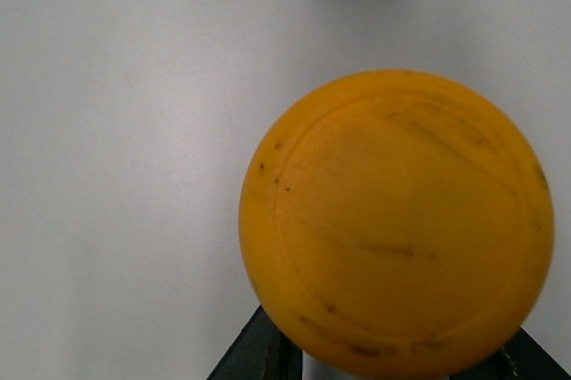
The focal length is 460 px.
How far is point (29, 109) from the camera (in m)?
0.14
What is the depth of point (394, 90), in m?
0.07
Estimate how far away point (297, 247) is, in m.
0.06
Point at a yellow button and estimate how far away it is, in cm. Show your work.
Pixel: (397, 212)
Edge pixels: (240, 225), (553, 225)
Size in pixels = 553 - 240 = 313 px
Physical size ≈ 4.4 cm
Depth = focal length * physical size / size in pixels = 460 * 4.4 / 313 = 6.5 cm
